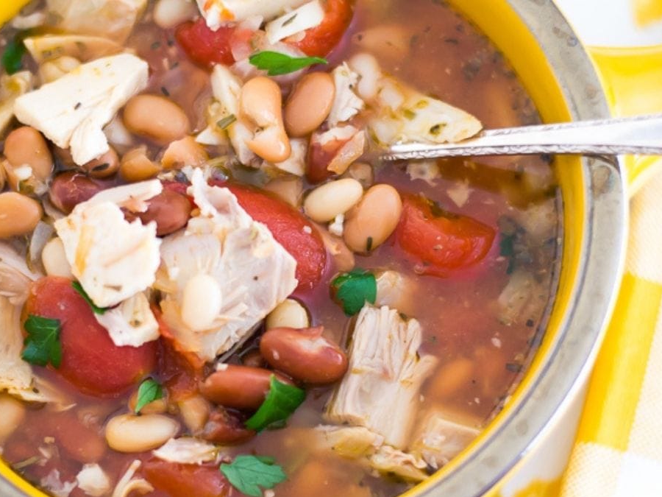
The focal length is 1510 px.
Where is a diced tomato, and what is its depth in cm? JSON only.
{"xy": [87, 342], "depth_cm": 27.3}
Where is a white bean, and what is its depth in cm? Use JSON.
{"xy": [140, 432], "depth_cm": 27.1}
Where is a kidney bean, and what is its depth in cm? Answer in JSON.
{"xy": [237, 386], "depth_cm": 26.6}
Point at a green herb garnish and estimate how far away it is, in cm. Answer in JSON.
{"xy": [282, 62], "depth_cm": 28.5}
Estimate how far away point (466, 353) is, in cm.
27.8
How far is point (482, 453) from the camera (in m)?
0.258
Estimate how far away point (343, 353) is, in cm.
27.5
